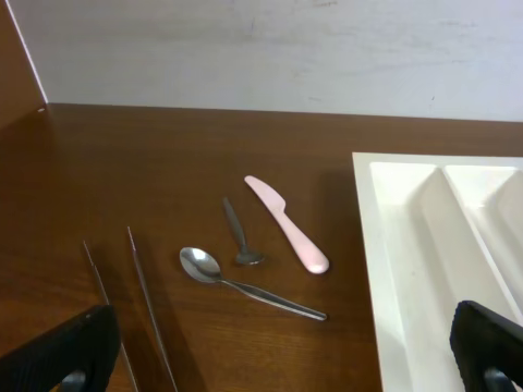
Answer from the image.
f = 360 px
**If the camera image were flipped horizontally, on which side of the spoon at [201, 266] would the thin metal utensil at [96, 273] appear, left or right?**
Right.

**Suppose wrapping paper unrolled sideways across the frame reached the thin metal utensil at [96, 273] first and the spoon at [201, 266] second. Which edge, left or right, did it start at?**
Left.

